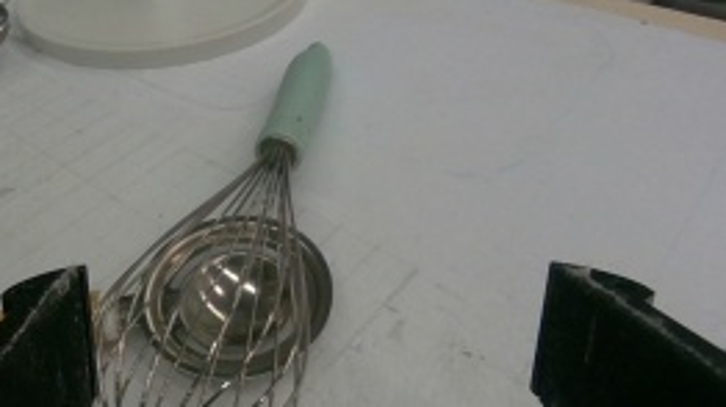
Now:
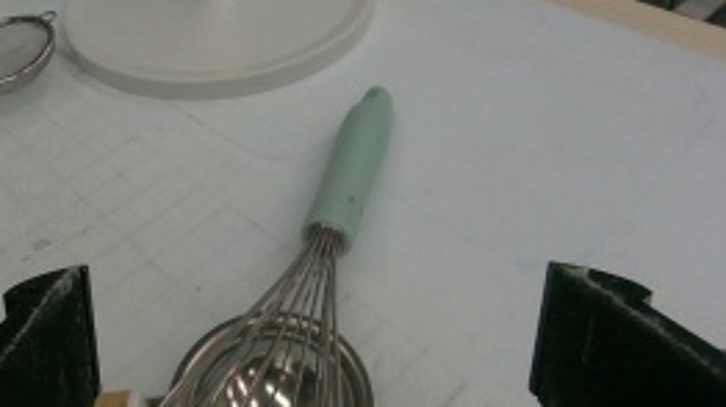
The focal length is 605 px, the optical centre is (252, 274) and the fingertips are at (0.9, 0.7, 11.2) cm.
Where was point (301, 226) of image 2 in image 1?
[253, 159]
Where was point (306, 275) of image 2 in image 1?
[260, 187]
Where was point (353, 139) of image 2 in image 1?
[297, 78]
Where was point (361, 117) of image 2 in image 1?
[303, 63]
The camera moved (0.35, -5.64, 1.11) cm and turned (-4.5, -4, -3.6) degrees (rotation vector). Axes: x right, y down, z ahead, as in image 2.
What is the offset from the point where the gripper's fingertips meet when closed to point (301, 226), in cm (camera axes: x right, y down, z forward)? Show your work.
In image 1: (253, 159)
Lens distortion: small
With the camera's turn undone = (253, 159) rotated by (4.5, 4, 3.6) degrees = (305, 110)
Shift in y = 110 − 226 = -116 px
Pixels from centre = 110 − 274 = -164 px
Depth = (focal length × move down − pixels from centre × move ahead) / shift = (605 × (-5.64) − (-164) × 1.11) / (-116) = (-3412.2 − (-182.04)) / (-116) = -3230.16 / (-116) = 27.8 cm
Right of the camera = (x − centre x) × depth / focal length = (301 − 252) × 27.8 / 605 = 2.3 cm
Down from the camera = (y − centre y) × depth / focal length = (226 − 274) × 27.8 / 605 = -2.2 cm
From the fingertips = (right, down, depth) − fingertips = (2.3, -2.2, 27.8) − (0.9, 0.7, 11.2) = (1.4, -2.9, 16.6) cm
Would the fingertips close on that exact spot? no
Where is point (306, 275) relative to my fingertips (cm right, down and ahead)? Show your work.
In image 1: (260, 187)
Lens distortion: small
With the camera's turn undone = (260, 187) rotated by (4.5, 4, 3.6) degrees = (310, 139)
Shift in y = 139 − 275 = -136 px
Pixels from centre = 139 − 274 = -135 px
Depth = (focal length × move down − pixels from centre × move ahead) / shift = (605 × (-5.64) − (-135) × 1.11) / (-136) = (-3412.2 − (-149.85)) / (-136) = -3262.35 / (-136) = 24.0 cm
Right of the camera = (x − centre x) × depth / focal length = (306 − 252) × 24.0 / 605 = 2.1 cm
Down from the camera = (y − centre y) × depth / focal length = (275 − 274) × 24.0 / 605 = 0.0 cm
From the fingertips = (right, down, depth) − fingertips = (2.1, 0.0, 24.0) − (0.9, 0.7, 11.2) = (1.2, -0.7, 12.8) cm
Would the fingertips close on that exact spot? no
